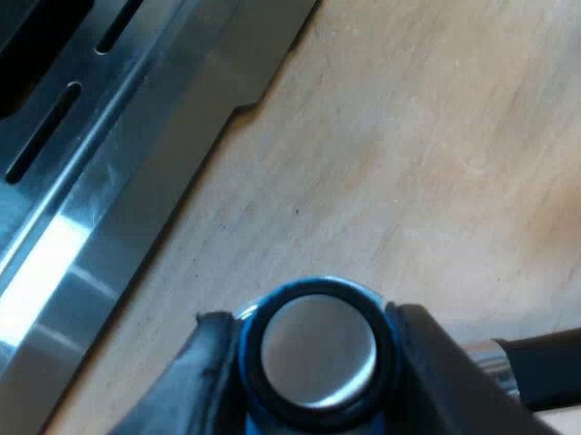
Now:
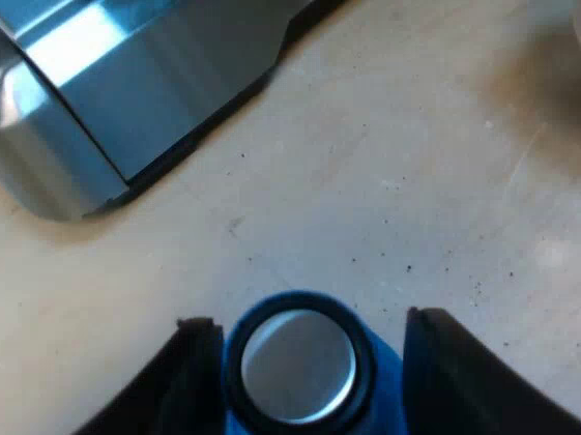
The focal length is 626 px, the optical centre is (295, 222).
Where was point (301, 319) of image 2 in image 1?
moved
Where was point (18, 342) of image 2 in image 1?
out of view
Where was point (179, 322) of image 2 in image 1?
on the gripper
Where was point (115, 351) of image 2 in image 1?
out of view
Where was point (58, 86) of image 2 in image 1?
out of view
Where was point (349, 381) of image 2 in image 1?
moved
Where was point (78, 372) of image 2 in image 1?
out of view
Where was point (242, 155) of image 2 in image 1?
out of view
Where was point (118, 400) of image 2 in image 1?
on the gripper
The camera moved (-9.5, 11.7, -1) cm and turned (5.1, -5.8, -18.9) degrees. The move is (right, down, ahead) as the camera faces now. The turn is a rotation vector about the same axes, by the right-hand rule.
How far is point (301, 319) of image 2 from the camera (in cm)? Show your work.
Match in image 1: it moved, so can't triangulate
Estimated depth ≈ 10.0 cm
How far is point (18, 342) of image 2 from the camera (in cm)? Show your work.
Match in image 1: out of view, so can't triangulate
Estimated depth ≈ 17.2 cm
